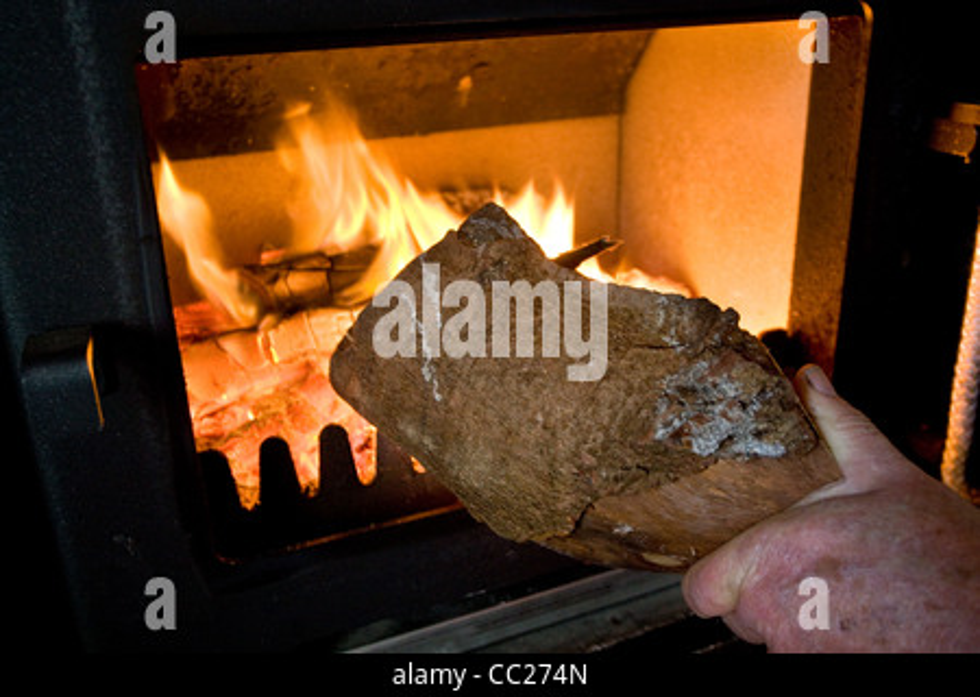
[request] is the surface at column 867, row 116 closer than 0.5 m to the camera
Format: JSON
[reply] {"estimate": false}
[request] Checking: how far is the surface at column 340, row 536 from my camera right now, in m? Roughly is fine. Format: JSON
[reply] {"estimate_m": 0.80}
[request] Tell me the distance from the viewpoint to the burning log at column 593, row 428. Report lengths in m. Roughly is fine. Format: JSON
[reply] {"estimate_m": 0.63}
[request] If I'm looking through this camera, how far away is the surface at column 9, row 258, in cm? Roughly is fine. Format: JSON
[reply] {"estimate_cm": 67}
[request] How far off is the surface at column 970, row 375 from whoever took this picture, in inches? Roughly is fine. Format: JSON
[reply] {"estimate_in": 33}
